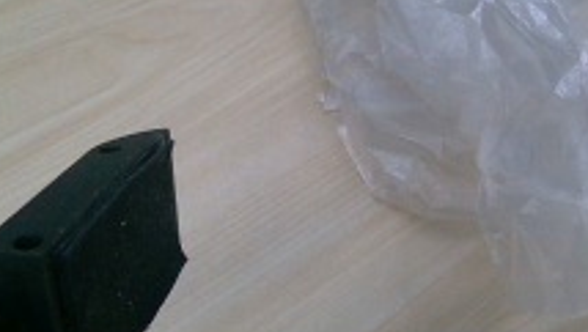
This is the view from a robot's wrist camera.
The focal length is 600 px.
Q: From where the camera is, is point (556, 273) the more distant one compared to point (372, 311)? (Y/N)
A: N
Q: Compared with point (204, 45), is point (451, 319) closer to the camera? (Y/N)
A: Y
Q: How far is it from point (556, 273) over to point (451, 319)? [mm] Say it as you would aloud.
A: Forty millimetres
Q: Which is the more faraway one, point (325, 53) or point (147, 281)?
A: Point (325, 53)
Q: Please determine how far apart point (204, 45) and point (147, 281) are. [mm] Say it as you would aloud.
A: One hundred fifty millimetres
